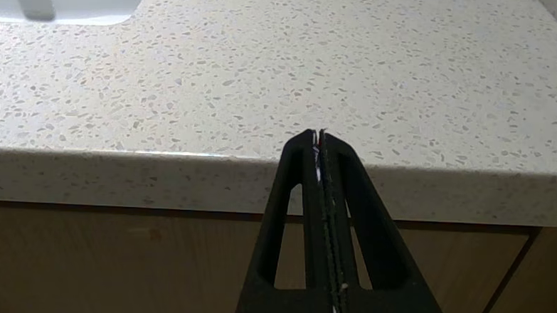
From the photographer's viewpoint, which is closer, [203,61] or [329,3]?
[203,61]

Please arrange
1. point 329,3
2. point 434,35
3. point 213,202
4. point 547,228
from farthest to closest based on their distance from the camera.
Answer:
point 329,3, point 434,35, point 547,228, point 213,202

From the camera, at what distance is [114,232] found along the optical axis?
0.903 ft

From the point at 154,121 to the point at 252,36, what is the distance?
103 millimetres

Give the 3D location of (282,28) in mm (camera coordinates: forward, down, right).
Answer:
(316, -88, 2)

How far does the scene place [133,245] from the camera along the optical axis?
0.930ft

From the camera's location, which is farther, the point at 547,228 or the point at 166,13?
the point at 166,13

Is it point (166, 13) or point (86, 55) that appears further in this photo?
point (166, 13)

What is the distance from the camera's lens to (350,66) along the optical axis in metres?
0.281

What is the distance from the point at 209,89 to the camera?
0.260 metres

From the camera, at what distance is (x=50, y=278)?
313 millimetres

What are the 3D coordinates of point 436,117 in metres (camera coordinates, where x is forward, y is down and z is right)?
(0.246, -0.021, 0.085)

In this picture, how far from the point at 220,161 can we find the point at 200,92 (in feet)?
0.188

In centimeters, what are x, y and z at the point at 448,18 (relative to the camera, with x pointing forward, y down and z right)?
(33.2, -10.0, 12.3)

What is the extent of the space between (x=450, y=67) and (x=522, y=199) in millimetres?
97

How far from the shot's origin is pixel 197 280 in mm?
306

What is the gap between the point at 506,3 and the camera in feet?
1.163

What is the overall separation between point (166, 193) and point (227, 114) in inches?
2.05

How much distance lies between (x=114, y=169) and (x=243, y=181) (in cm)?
6.3

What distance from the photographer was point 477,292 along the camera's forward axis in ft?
1.041

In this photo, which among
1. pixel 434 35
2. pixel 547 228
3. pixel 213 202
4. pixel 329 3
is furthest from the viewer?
pixel 329 3

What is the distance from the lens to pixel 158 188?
0.760 feet

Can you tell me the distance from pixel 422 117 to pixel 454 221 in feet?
0.187
